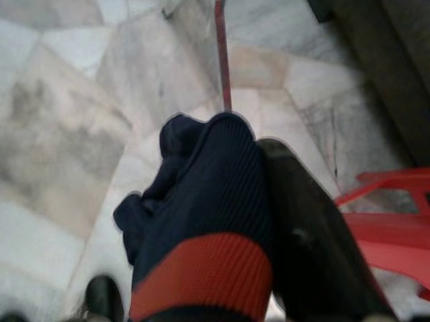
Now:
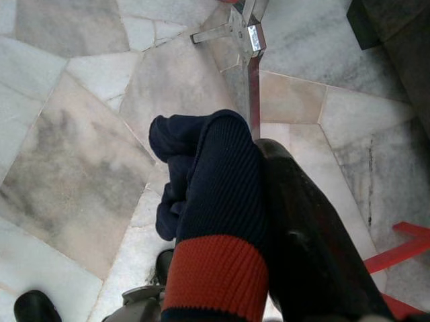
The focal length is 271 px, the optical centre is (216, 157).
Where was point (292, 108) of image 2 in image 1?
[259, 75]
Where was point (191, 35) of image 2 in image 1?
[163, 10]
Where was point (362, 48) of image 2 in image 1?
[319, 22]
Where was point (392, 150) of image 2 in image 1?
[351, 110]
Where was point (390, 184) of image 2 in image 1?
[352, 139]
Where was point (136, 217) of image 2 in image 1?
[116, 178]
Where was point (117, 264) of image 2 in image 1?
[99, 224]
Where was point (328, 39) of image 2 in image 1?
[288, 15]
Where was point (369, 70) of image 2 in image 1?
[326, 41]
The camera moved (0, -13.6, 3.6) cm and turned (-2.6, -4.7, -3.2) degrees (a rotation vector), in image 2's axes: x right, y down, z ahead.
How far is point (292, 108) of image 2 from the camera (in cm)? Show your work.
Match in image 1: (259, 75)
Lens distortion: small
Corrected for the turn = (259, 75) rotated by (2.6, 4.7, 3.2) degrees = (288, 63)
Disparity in y = 63 - 108 = -45 px
Pixels from centre = 63 - 157 = -94 px
Depth = (focal length × move down - pixels from centre × move ahead) / disparity = (271 × (-13.6) - (-94) × 3.6) / (-45) = (-3685.6 - (-338.4)) / (-45) = -3347.2 / (-45) = 74.4 cm
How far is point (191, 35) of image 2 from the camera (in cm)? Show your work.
Match in image 1: (163, 10)
Lens distortion: small
Corrected for the turn = (163, 10) rotated by (2.6, 4.7, 3.2) degrees = (193, -7)
Disparity in y = -7 - 35 = -42 px
Pixels from centre = -7 - 157 = -164 px
Depth = (focal length × move down - pixels from centre × move ahead) / disparity = (271 × (-13.6) - (-164) × 3.6) / (-42) = (-3685.6 - (-590.4)) / (-42) = -3095.2 / (-42) = 73.7 cm
